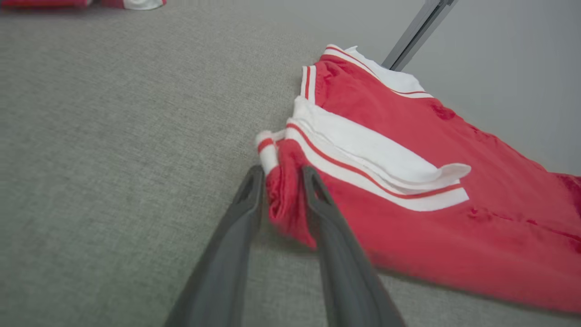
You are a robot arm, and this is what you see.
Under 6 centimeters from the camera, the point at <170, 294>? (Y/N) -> N
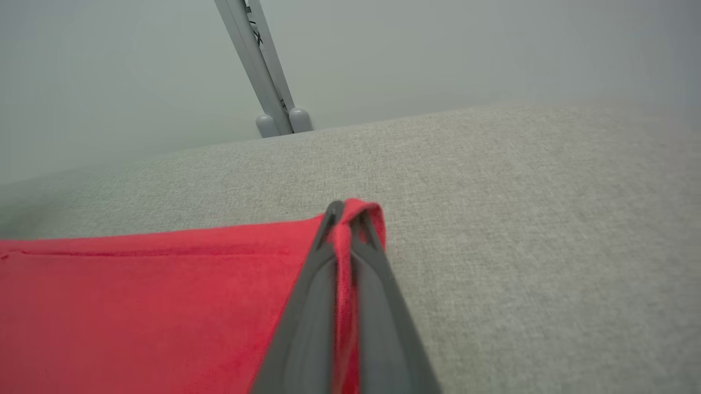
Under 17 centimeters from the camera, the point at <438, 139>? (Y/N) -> N
